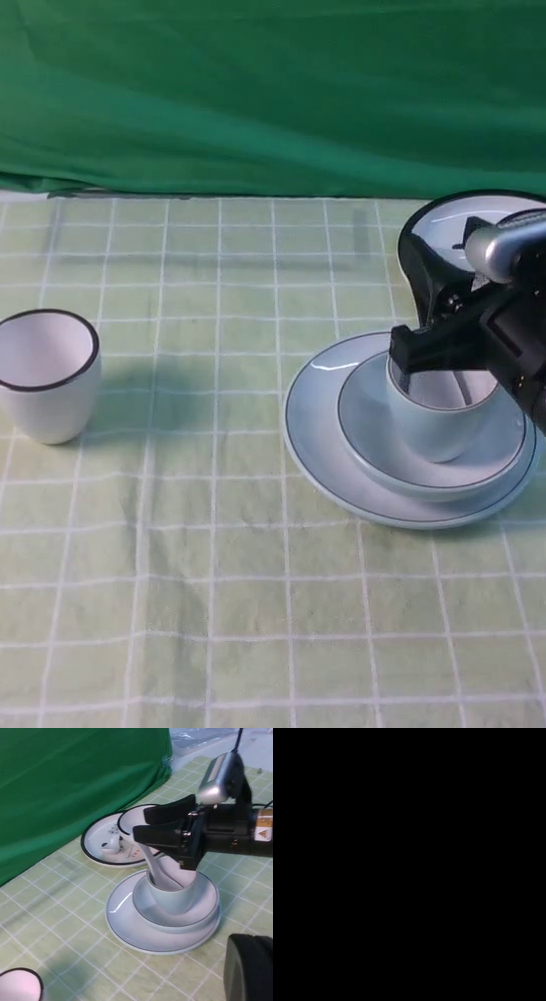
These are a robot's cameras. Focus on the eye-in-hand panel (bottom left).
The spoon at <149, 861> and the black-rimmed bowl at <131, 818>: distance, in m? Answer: 0.22
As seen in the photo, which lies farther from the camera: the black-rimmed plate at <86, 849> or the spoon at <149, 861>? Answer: black-rimmed plate
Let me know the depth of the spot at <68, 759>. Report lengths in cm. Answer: 68
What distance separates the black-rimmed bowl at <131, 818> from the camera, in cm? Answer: 68
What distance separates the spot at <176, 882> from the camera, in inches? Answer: 20
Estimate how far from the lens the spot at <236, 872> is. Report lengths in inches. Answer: 24
